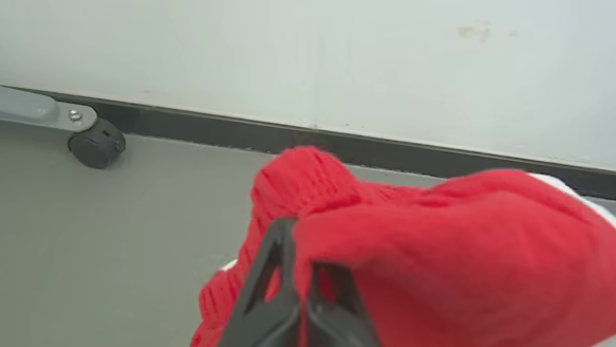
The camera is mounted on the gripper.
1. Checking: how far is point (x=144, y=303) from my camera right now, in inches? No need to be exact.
21
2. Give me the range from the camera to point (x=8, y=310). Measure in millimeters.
500
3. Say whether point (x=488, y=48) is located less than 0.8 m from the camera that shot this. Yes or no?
Yes
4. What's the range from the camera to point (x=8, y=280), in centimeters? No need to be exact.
52
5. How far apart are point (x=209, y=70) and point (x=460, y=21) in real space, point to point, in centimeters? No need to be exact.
28
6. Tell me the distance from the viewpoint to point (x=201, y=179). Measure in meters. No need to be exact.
0.65
